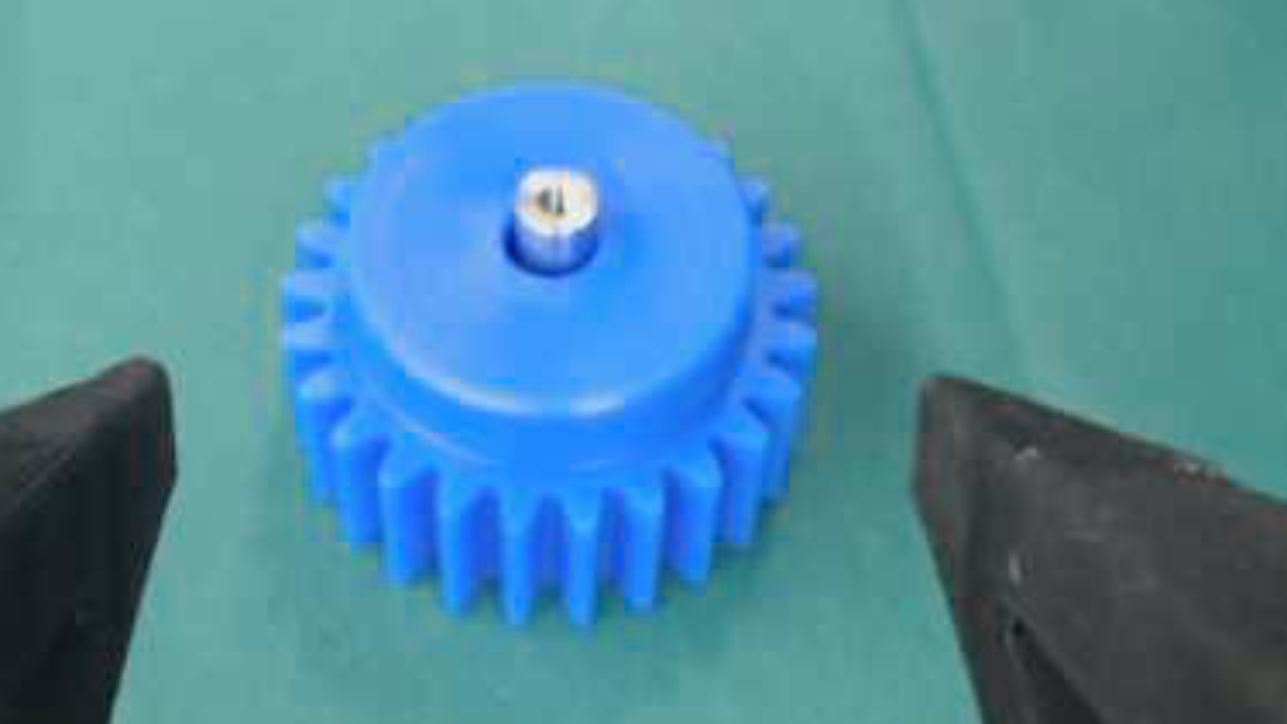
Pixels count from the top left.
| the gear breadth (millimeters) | 78 |
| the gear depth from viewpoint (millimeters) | 310 |
